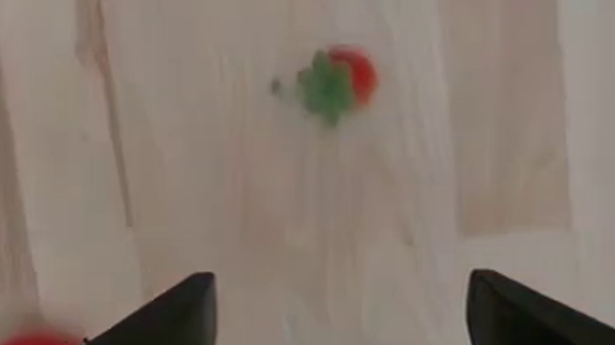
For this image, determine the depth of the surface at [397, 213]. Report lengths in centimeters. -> 25.6 cm
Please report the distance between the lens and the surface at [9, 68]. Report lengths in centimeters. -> 25.3 cm
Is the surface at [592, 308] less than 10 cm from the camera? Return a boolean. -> False
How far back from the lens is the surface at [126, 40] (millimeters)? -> 252 mm
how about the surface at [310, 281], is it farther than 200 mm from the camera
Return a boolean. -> True
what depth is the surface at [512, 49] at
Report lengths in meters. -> 0.251 m
